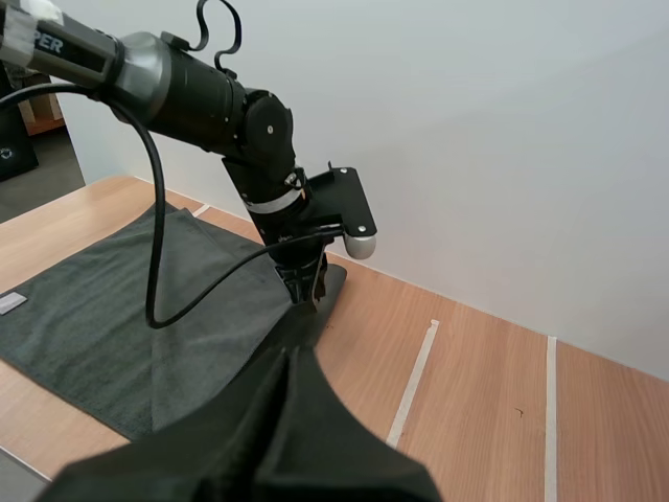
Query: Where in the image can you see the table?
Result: (469,387)
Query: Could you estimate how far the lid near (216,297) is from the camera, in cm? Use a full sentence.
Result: I can't tell, because I don't see any lid.
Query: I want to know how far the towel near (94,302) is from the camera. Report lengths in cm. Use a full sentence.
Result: The scene depth at the towel near (94,302) is 52.7cm.
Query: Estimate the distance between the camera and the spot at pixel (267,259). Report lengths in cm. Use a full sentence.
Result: The picture puts the spot at pixel (267,259) at a depth of 63.7cm.
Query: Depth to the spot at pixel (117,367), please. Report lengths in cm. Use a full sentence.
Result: From the viewpoint of this photo, the spot at pixel (117,367) is 45.8cm away.
